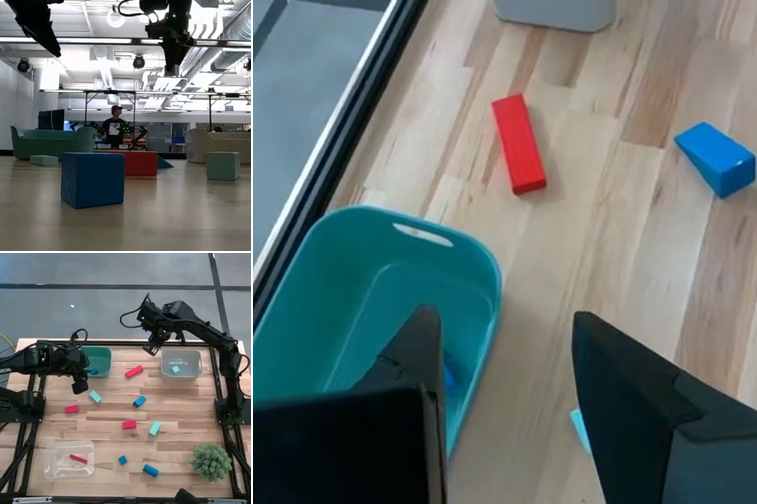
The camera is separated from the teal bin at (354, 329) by 36.6 cm.
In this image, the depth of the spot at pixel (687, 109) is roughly 38.5 cm.
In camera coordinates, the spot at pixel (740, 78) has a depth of 38.5 cm.
